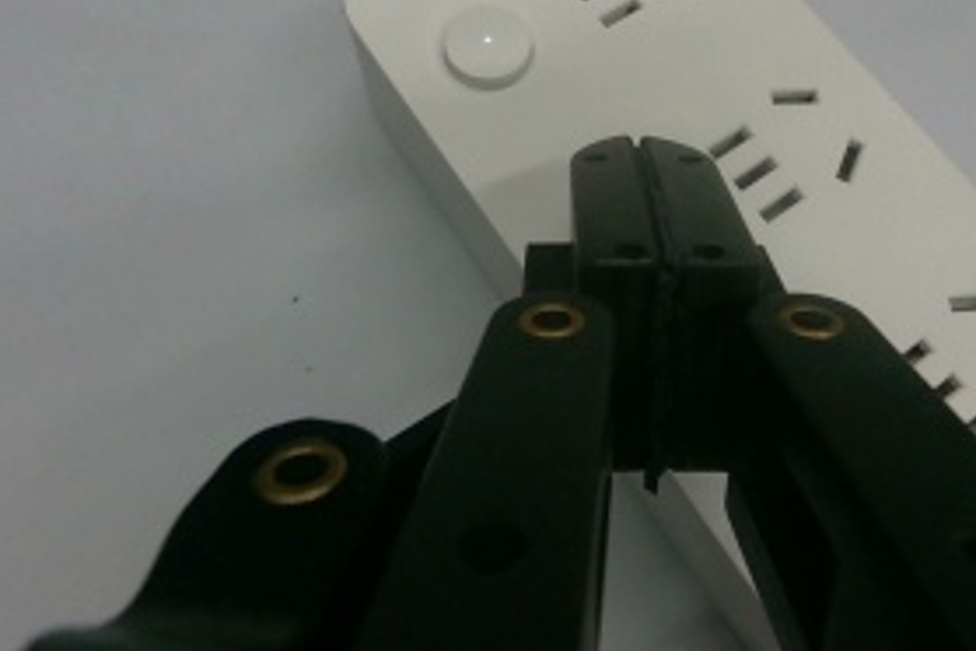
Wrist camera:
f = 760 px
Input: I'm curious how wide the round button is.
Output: 0.015 m.
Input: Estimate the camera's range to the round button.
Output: 0.123 m.
